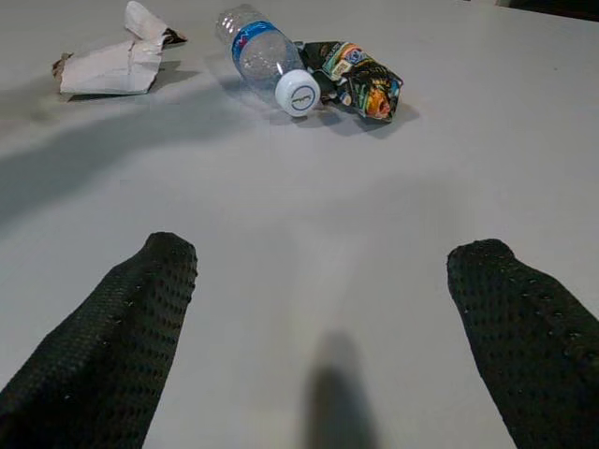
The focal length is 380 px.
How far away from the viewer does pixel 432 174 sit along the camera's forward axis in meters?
0.231

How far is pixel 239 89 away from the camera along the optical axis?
0.331 m

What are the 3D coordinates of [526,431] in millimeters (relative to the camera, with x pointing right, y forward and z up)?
(42, 68, -38)

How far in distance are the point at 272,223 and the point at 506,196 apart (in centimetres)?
13.4

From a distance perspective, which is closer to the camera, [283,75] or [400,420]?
[400,420]

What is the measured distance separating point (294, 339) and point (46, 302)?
11.3 cm

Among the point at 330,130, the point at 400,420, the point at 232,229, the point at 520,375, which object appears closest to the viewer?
the point at 520,375

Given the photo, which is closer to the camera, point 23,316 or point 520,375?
point 520,375

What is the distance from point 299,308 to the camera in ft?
0.535

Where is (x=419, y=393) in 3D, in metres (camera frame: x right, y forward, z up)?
(0.044, 0.134, -0.062)

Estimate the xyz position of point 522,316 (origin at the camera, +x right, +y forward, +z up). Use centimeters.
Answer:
(4.1, 6.9, -1.8)

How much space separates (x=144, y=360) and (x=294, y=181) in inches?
6.72

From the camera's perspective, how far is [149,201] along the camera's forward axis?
0.720ft

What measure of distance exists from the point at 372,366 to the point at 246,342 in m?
0.050

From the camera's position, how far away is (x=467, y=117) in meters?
0.281

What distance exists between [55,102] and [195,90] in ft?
0.390

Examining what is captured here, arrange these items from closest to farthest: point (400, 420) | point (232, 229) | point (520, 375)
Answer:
1. point (520, 375)
2. point (400, 420)
3. point (232, 229)

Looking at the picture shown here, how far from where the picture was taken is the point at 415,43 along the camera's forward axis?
402mm

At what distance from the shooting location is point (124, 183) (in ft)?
0.766

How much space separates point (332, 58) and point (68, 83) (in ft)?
0.727

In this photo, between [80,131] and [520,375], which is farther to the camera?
[80,131]

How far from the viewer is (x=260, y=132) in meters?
0.274

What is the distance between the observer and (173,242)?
8.9 centimetres
